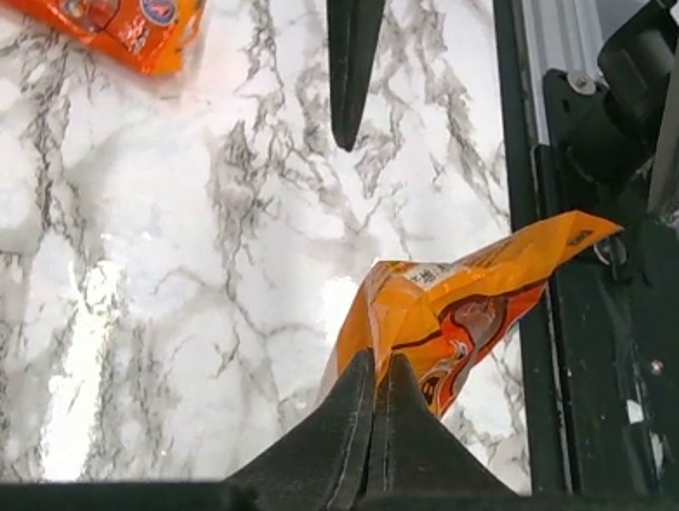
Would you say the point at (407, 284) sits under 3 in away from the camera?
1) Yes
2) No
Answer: 2
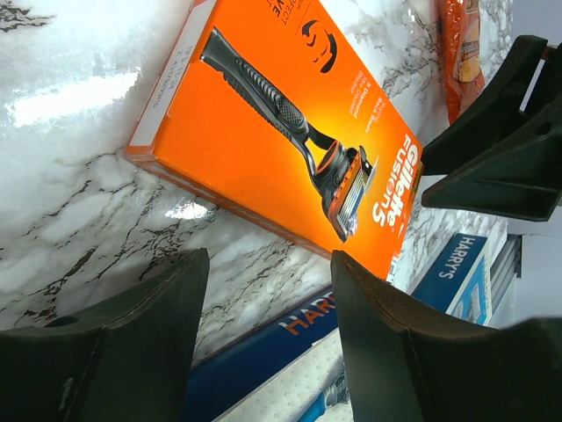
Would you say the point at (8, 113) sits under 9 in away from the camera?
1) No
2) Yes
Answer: 2
